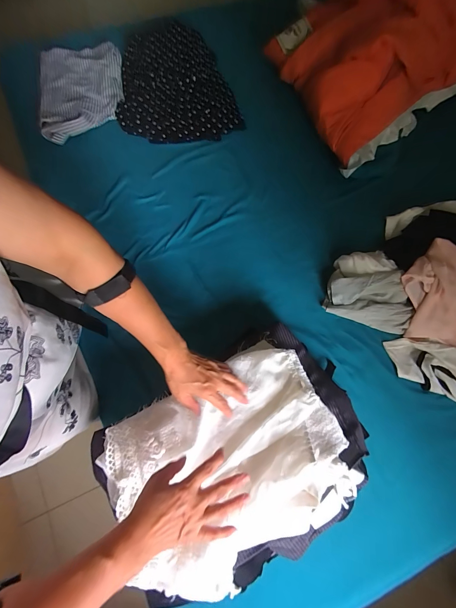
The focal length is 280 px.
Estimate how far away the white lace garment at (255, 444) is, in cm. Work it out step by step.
Edge pixels: (130, 585), (345, 462)
Real span ≈ 41.8 cm
Apparent span = √((345 - 130)² + (585 - 462)²) = 248 px
Distance from the camera = focal length · real span / apparent span = 280 · 41.8 / 248 = 47.2 cm
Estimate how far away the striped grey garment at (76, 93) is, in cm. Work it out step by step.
Edge pixels: (62, 48), (62, 144)
Real span ≈ 31.3 cm
Apparent span = 144 - 48 = 96 px
Distance from the camera = focal length · real span / apparent span = 280 · 31.3 / 96 = 91.3 cm
